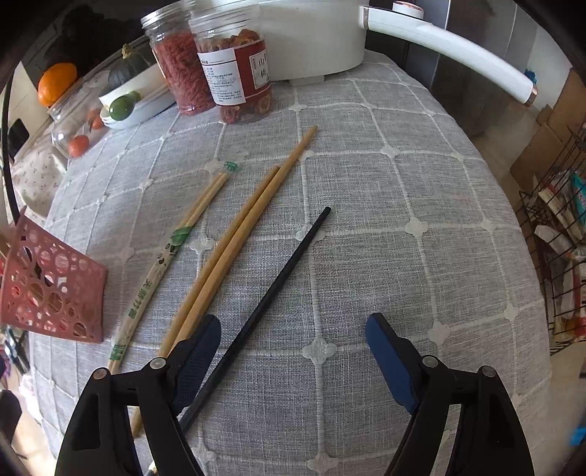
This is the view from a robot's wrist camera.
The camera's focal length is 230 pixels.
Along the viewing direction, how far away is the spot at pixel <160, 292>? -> Approx. 13.3 centimetres.
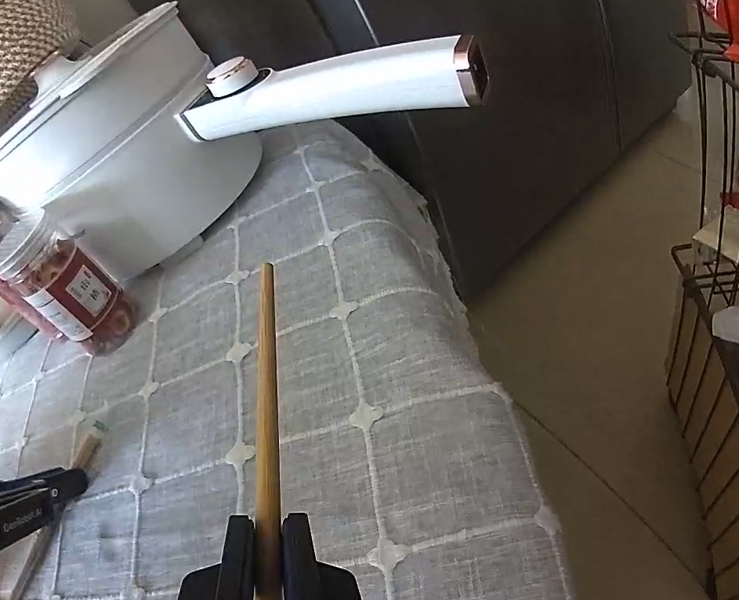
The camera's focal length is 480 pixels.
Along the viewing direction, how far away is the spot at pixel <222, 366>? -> Approx. 28.5 centimetres.
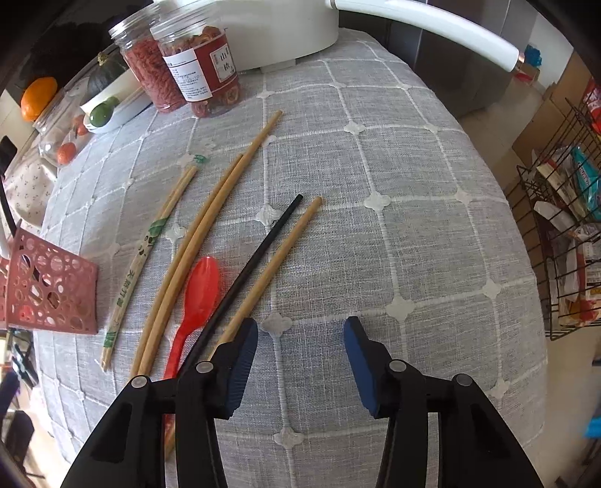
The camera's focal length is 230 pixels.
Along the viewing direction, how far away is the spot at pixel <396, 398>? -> Approx. 6.1 centimetres.
